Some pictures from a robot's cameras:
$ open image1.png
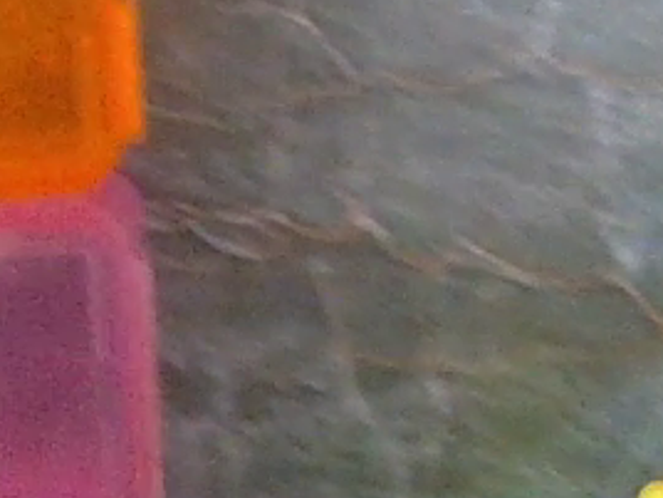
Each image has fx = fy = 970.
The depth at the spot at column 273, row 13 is 3.5 in.
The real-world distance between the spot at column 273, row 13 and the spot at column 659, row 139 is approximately 1.5 in.
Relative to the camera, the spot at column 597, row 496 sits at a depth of 4.1 in.
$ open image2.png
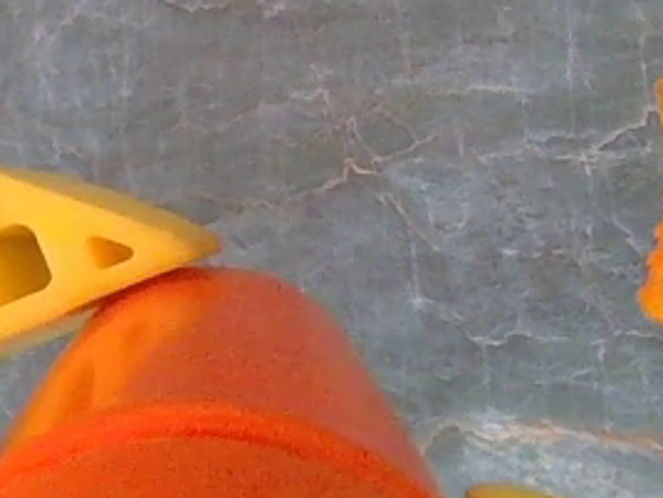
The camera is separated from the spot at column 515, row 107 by 12.2 in.
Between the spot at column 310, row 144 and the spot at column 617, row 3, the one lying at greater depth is the spot at column 310, row 144.
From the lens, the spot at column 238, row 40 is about 14.8 in away.
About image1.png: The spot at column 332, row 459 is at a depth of 3.9 in.
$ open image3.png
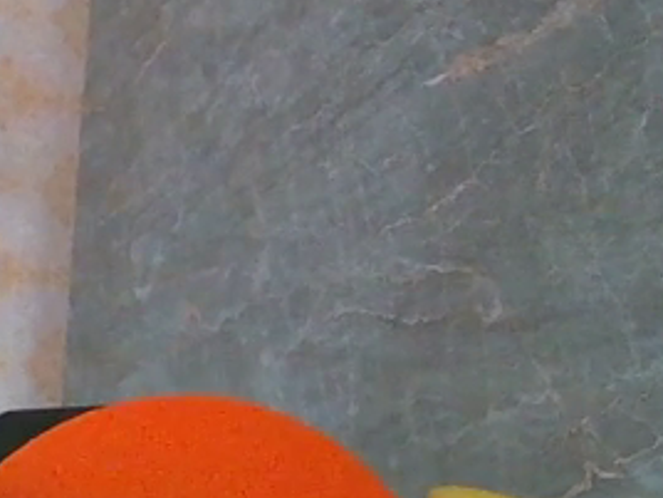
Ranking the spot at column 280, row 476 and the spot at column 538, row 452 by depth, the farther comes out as the spot at column 538, row 452.
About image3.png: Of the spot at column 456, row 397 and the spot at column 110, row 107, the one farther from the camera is the spot at column 110, row 107.
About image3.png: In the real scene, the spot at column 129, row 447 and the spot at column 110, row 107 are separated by 23.9 in, point to point.
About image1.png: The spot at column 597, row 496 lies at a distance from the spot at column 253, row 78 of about 2.2 in.
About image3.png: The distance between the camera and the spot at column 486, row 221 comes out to 15.5 in.
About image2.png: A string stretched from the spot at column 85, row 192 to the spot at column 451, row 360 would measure 8.5 in.
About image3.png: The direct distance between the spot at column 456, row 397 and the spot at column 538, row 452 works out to 1.7 in.
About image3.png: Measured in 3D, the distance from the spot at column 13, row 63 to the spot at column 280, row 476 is 28.6 in.
